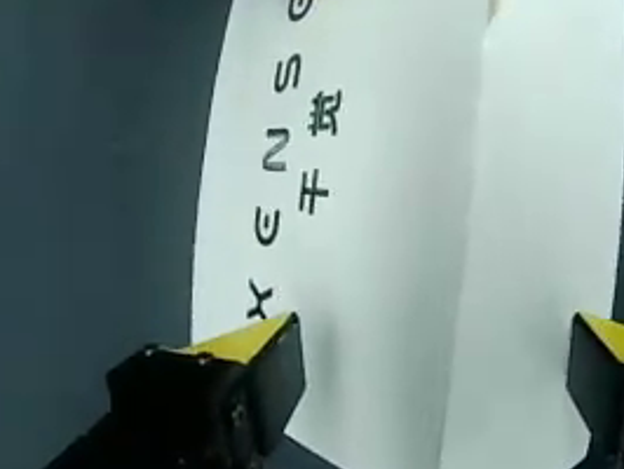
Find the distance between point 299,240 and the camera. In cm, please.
15.6
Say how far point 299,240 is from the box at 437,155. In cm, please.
5.5
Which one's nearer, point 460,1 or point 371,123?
point 460,1
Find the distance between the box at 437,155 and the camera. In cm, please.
11.9
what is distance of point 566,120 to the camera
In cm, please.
11.2
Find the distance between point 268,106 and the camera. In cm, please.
18.1
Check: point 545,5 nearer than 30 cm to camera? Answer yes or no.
yes
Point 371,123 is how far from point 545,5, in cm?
5.9
